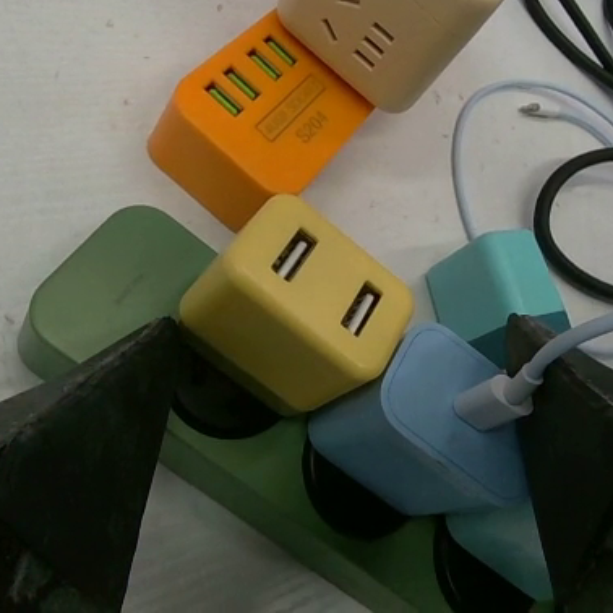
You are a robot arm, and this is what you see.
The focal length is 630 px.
Query: If a gradient fades the image to black at its bottom edge, which of the green power strip at x=127, y=276 or the orange USB hub at x=253, y=125 would be dimmed more?
Result: The green power strip.
Query: Someone behind the camera is looking at the orange USB hub at x=253, y=125. Which way should they turn their head to see the light blue plug at x=396, y=438, right or left?
Result: Right.
Query: Going from the top of the image toward the bottom, which do you get to later: the orange USB hub at x=253, y=125 or the light blue plug at x=396, y=438?
Result: The light blue plug.
Query: Sweeping the green power strip at x=127, y=276 away from the orange USB hub at x=253, y=125 means moving it which way in the image, left or right?
Result: Left.
Query: To keep a tool well away from the green power strip at x=127, y=276, on which side of the light blue plug at x=396, y=438 should it wait, left or right in the image?
Result: Right.
